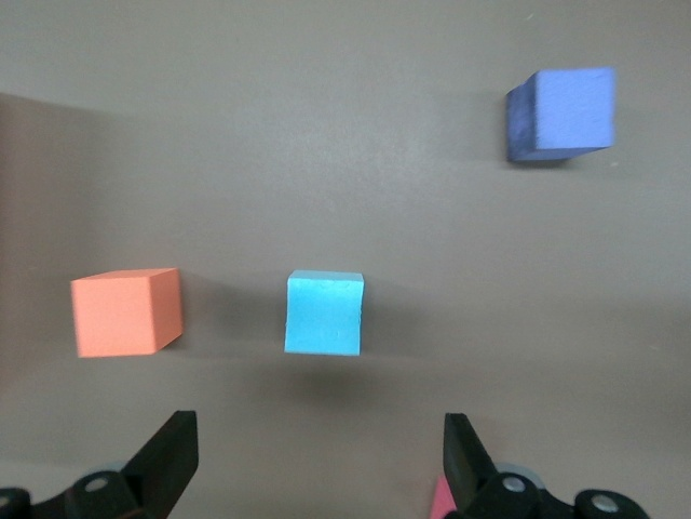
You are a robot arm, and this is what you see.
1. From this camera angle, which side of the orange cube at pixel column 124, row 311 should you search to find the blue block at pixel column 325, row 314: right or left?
Right.
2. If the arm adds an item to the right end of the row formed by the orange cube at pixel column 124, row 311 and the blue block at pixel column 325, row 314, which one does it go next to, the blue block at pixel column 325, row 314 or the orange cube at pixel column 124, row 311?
The blue block.
